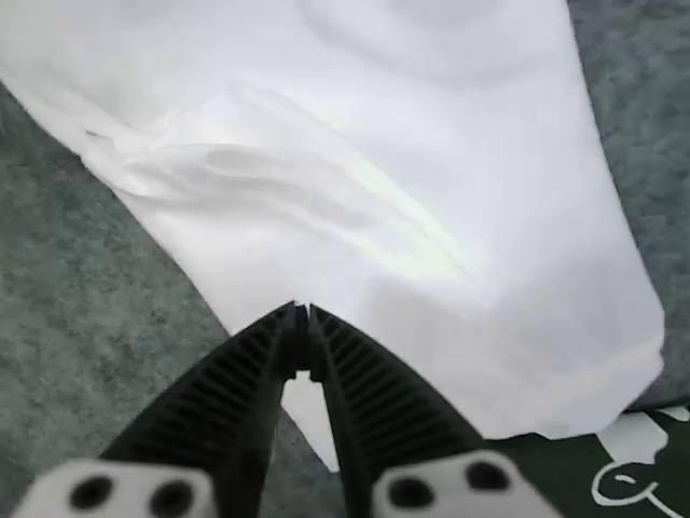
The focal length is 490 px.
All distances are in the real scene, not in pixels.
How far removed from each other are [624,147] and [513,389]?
3.49 inches

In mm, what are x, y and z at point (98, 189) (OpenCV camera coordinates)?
(-80, -21, 163)

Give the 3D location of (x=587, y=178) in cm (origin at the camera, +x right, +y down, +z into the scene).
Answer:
(7.7, -2.3, 15.2)

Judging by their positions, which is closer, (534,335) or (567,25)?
(567,25)

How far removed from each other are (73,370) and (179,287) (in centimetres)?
6.5

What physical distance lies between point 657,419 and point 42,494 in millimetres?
200

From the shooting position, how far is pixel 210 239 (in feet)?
0.535

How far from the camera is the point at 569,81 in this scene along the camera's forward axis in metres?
0.140

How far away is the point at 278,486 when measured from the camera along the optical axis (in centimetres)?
22.8

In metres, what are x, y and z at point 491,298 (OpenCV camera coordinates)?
(0.051, 0.015, 0.164)

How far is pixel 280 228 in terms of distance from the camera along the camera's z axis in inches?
6.33

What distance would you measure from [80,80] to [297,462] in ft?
0.566

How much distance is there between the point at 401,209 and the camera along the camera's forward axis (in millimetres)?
154

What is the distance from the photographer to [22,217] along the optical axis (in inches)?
6.64

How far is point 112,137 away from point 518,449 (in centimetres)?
18.2

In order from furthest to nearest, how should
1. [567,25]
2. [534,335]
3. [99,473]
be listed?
[534,335], [567,25], [99,473]

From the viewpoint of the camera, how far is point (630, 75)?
0.454 feet

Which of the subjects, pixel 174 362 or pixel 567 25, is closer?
pixel 567 25

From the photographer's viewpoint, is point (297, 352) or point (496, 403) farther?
point (496, 403)

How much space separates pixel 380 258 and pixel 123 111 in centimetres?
9.2

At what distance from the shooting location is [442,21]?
0.438 ft

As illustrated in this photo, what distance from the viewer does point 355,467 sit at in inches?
3.34

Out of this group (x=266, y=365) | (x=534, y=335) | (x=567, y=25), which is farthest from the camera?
(x=534, y=335)
